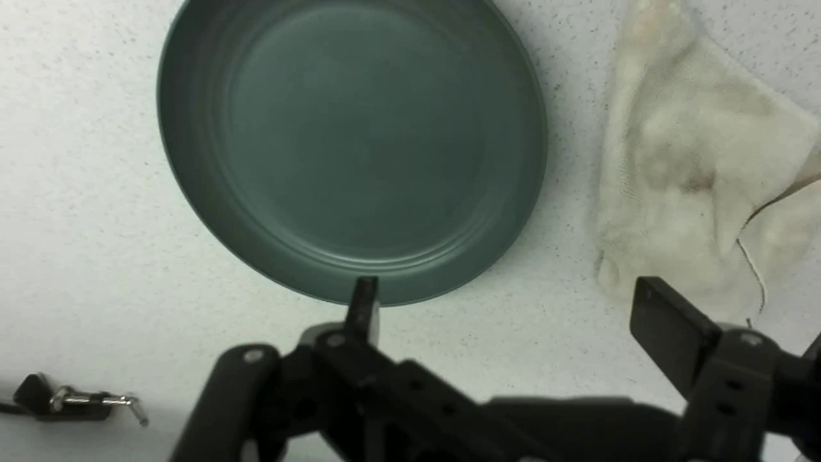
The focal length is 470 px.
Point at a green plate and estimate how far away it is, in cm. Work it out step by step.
Location: (351, 108)
Endpoints: (167, 152), (544, 152)
Span in the image = 544 - 167 = 377 px
Physical span ≈ 26.3 cm
Depth = focal length · physical span / span in the image = 470 · 26.3 / 377 = 32.8 cm
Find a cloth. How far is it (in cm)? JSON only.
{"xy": [710, 197], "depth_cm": 31.4}
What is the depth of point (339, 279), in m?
0.39
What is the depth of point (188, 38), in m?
0.30
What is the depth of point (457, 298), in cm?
40.5
